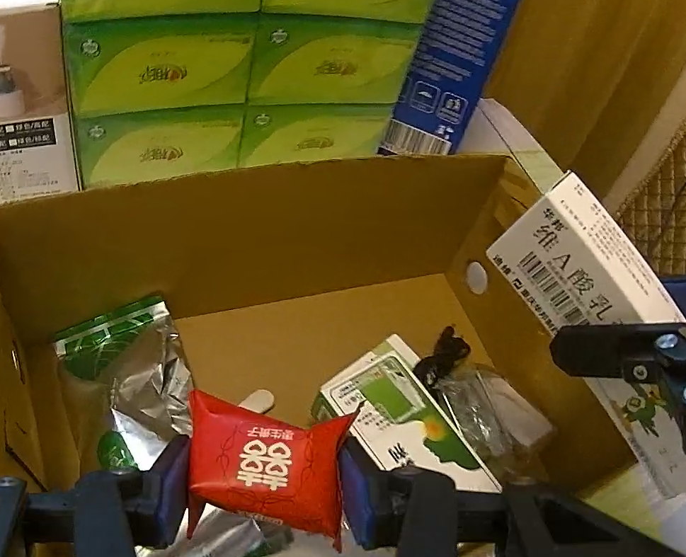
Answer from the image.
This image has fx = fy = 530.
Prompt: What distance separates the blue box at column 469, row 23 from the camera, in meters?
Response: Around 0.389 m.

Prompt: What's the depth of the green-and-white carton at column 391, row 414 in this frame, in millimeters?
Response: Around 276 mm.

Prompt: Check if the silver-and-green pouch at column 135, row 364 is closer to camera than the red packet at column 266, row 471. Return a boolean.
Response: False

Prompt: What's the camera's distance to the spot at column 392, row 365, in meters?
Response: Around 0.297 m.

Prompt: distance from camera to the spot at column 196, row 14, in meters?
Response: Around 0.306 m.

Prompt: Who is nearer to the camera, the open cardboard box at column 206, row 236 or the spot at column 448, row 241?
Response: The open cardboard box at column 206, row 236.

